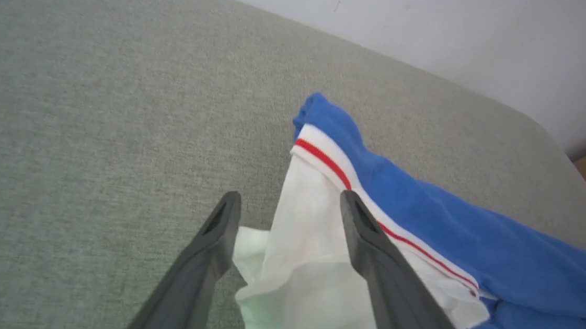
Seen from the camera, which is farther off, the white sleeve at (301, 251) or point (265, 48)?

point (265, 48)

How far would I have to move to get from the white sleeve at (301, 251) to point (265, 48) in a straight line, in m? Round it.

0.22

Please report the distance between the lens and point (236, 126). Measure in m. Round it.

0.19

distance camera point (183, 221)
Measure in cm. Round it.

15

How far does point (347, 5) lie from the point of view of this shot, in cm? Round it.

47

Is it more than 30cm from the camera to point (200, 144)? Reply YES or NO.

NO.

